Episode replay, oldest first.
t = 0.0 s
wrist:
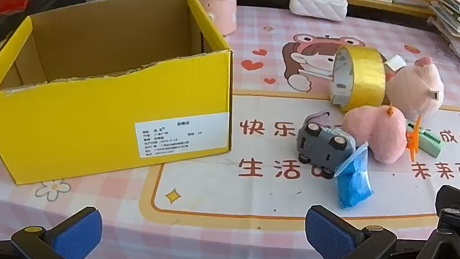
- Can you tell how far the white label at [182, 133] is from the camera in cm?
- 30.8 centimetres.
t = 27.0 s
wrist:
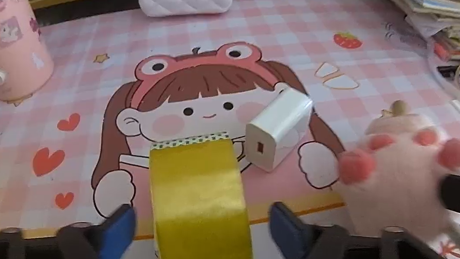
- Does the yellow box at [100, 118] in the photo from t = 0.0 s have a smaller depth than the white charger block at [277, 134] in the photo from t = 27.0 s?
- No.
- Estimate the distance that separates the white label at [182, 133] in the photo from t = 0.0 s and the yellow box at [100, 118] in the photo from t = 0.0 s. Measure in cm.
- 7.9 centimetres.
